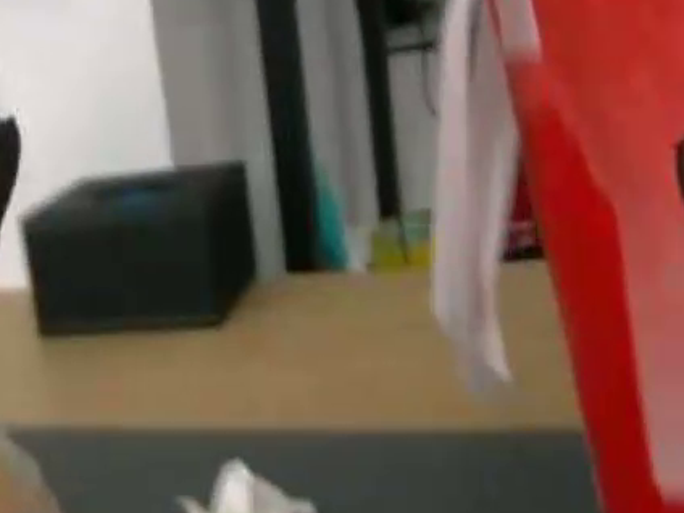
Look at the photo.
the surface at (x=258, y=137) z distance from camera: 104.7 cm
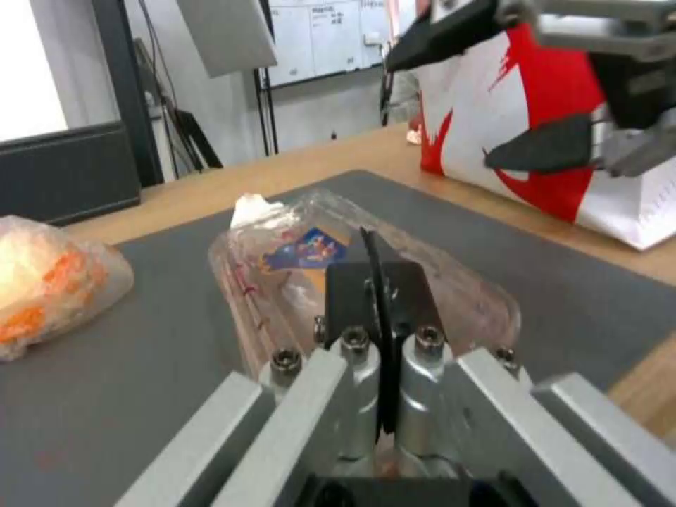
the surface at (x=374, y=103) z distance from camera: 326.0 cm
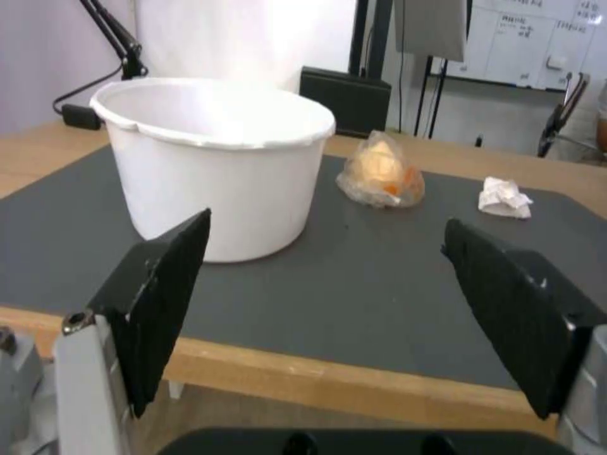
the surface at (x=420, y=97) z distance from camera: 261.7 cm
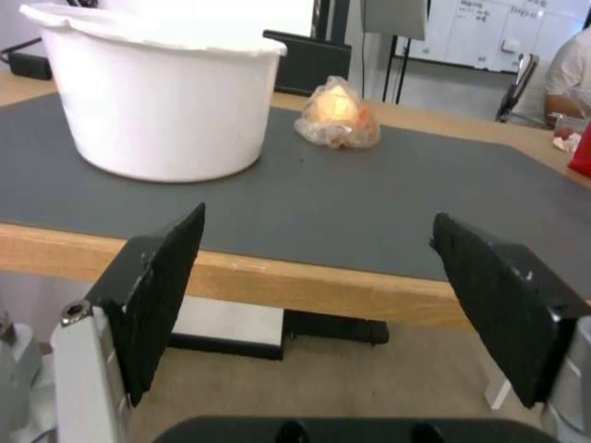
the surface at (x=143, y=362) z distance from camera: 8.3 cm
